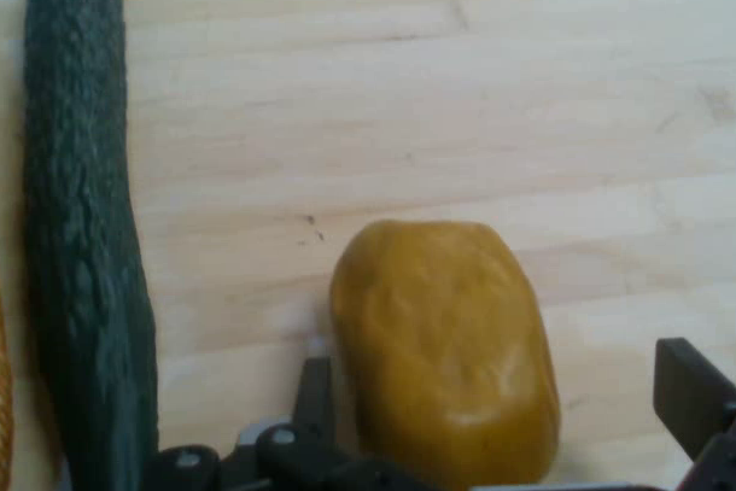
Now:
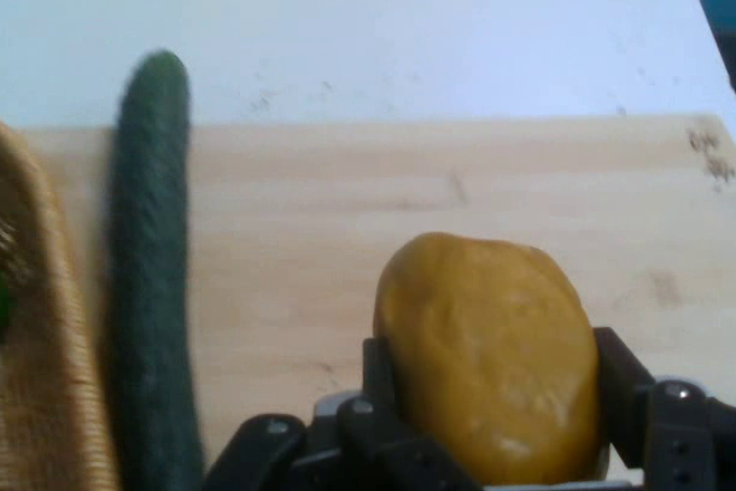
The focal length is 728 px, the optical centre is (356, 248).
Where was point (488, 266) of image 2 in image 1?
moved
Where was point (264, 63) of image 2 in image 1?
out of view
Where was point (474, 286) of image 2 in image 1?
moved
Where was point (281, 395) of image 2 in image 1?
[254, 252]
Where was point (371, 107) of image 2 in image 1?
out of view
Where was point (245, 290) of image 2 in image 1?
[204, 139]
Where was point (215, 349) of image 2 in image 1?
[169, 206]
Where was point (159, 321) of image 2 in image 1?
[88, 161]
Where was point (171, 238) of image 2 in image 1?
[102, 70]
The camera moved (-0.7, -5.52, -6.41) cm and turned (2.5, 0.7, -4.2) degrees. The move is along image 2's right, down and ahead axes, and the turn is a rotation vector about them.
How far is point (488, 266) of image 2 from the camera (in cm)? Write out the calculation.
Same point in image 1: it moved, so can't triangulate
Depth by eye ~ 16.8 cm
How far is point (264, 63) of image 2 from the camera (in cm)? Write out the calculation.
Same point in image 1: out of view, so can't triangulate
Depth by eye ~ 45.8 cm
